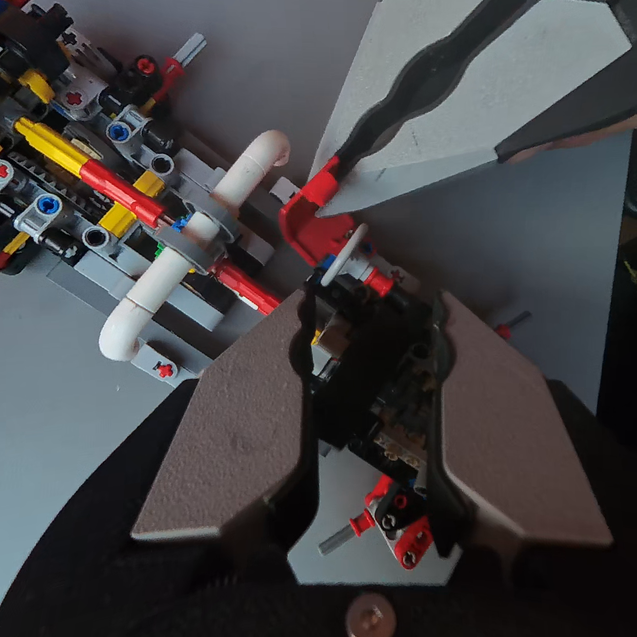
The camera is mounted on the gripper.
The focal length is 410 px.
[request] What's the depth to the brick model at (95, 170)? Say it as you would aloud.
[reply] thirteen centimetres
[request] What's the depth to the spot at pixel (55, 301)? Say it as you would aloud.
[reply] seventeen centimetres
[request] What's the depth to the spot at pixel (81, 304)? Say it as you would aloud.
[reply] seventeen centimetres
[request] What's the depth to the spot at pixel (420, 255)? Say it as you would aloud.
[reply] nineteen centimetres
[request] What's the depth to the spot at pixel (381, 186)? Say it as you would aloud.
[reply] fourteen centimetres
